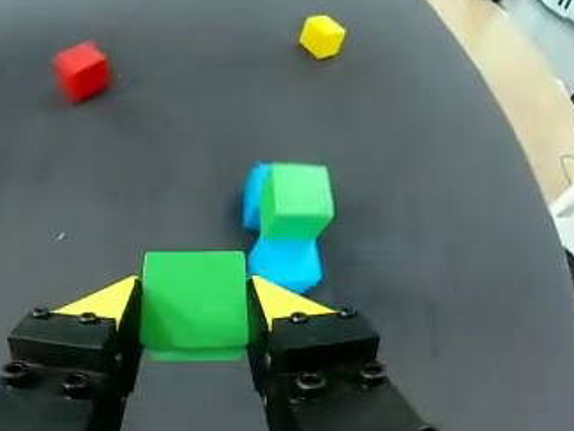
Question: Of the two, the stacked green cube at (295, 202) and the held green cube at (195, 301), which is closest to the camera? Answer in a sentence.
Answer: The held green cube is nearer the lens.

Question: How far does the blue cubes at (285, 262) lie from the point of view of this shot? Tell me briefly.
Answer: Roughly 19.6 centimetres.

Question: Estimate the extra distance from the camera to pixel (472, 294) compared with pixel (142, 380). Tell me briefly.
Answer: Looks like 8.9 centimetres.

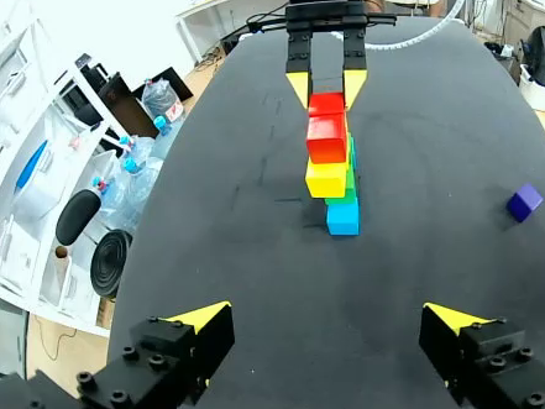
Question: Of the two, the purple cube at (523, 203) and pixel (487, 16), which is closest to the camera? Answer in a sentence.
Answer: The purple cube at (523, 203) is nearer the lens.

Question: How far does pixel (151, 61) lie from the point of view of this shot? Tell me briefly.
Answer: Roughly 210.8 centimetres.

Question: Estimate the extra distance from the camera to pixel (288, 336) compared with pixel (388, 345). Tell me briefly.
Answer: Looks like 3.9 centimetres.

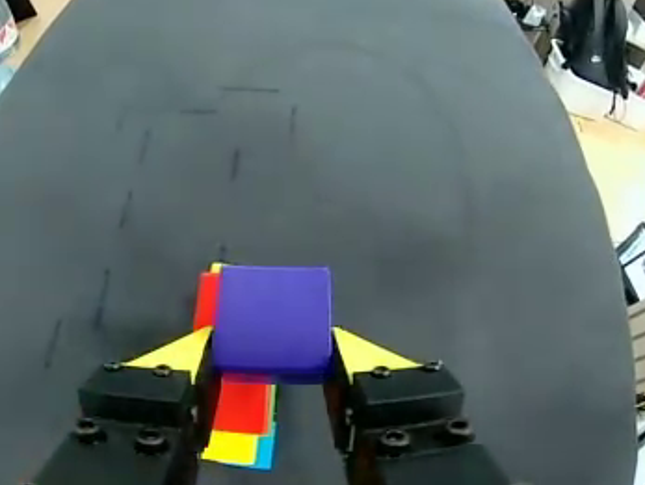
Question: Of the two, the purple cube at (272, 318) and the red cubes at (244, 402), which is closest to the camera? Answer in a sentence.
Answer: The purple cube is nearer the lens.

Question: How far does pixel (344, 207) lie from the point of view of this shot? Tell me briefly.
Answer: Roughly 31.0 centimetres.

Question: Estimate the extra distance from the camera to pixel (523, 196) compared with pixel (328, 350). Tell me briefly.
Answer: Looks like 24.0 centimetres.

